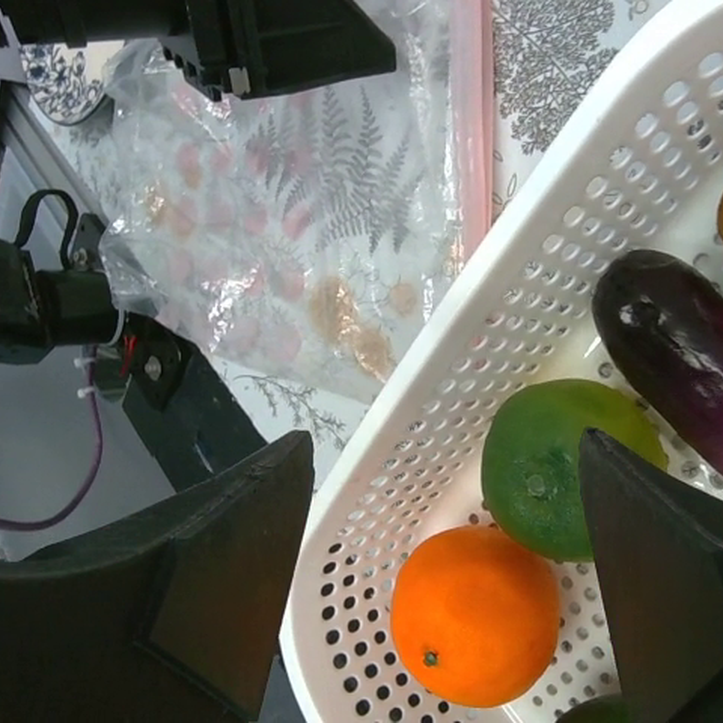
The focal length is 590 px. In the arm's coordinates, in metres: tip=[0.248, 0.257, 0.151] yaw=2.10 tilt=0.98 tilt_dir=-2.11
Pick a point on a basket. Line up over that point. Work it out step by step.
Basket: pixel (716, 74)
Where the gripper would land: (584, 408)
Gap right in the image ≈ 0.047 m
Gap up in the image ≈ 0.104 m
Image right, in the arm's axes = (cos(yaw), sin(yaw)) = (cos(2.10), sin(2.10)) = (-0.505, 0.863)
Image up, in the arm's axes = (-sin(yaw), cos(yaw)) = (-0.863, -0.505)
Move = gap right · image right + gap up · image up = 0.047 · (-0.505, 0.863) + 0.104 · (-0.863, -0.505) = (-0.113, -0.012) m
New position = tip + move = (0.248, 0.257) + (-0.113, -0.012) = (0.135, 0.245) m
Distance to move = √((-0.113)² + (-0.012)²) = 0.114 m
Lined up before moving (within 0.02 m)? 0.114 ≥ 0.02, so no
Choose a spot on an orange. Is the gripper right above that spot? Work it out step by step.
Orange: pixel (475, 609)
Where the gripper would land: (584, 408)
Gap right in the image ≈ -0.039 m
Gap up in the image ≈ -0.082 m
Image right, in the arm's axes = (cos(yaw), sin(yaw)) = (cos(2.10), sin(2.10)) = (-0.505, 0.863)
Image up, in the arm's axes = (-sin(yaw), cos(yaw)) = (-0.863, -0.505)
Move = gap right · image right + gap up · image up = -0.039 · (-0.505, 0.863) + (-0.082) · (-0.863, -0.505) = (0.090, 0.008) m
New position = tip + move = (0.248, 0.257) + (0.090, 0.008) = (0.338, 0.265) m
Distance to move = √(0.090² + 0.008²) = 0.090 m
Lined up (within 0.02 m)? 0.090 ≥ 0.02, so no
